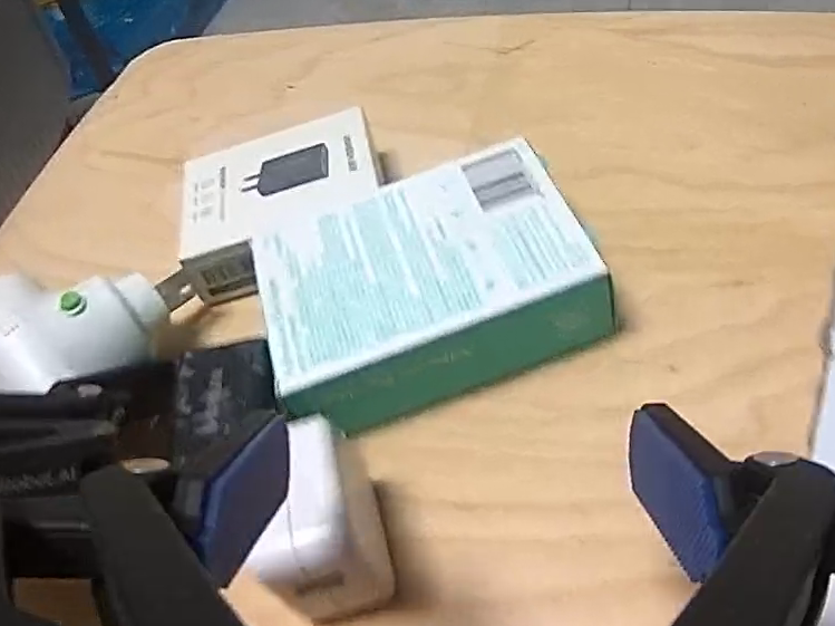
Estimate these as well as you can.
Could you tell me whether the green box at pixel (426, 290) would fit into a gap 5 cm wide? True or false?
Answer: false
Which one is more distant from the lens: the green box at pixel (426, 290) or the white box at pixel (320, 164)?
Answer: white box
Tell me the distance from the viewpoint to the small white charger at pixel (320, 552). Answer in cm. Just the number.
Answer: 17.8
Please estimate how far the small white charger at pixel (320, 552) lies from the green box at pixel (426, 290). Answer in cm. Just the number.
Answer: 8.7
